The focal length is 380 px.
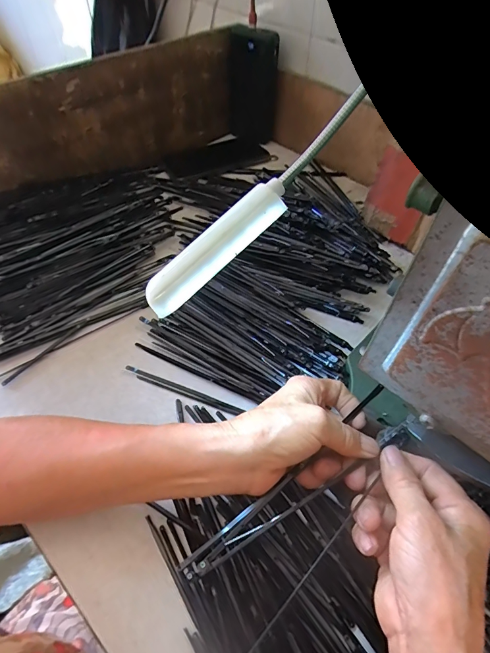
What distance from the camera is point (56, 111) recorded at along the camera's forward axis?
1.500 feet

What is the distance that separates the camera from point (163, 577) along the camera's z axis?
0.888 ft

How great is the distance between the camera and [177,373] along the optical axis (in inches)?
14.54

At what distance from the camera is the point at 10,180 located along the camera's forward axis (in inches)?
18.33

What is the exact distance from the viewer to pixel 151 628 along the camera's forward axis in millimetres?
252

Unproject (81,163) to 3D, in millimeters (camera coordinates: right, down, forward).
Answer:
(-223, -223, 515)

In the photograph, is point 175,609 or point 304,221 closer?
point 175,609

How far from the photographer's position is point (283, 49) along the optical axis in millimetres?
550

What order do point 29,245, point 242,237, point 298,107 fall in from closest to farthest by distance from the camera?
point 242,237, point 29,245, point 298,107

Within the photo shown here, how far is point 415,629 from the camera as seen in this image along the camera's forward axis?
18.6 centimetres

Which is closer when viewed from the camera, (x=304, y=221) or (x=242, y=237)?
(x=242, y=237)

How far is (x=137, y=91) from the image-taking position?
518 mm

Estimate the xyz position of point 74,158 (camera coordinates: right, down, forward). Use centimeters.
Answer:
(-22.9, -22.5, 50.4)

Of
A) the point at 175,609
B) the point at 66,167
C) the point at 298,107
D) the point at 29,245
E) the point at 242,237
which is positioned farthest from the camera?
the point at 298,107

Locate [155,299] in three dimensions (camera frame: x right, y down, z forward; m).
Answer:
(-0.043, -0.013, 0.181)

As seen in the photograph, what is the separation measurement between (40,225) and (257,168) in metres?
0.329

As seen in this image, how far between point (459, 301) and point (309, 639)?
0.243m

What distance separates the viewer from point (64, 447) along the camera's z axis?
0.805 feet

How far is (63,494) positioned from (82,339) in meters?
0.184

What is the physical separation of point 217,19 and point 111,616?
0.794 meters

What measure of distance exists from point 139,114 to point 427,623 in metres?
0.621

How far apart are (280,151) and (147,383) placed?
0.474 metres
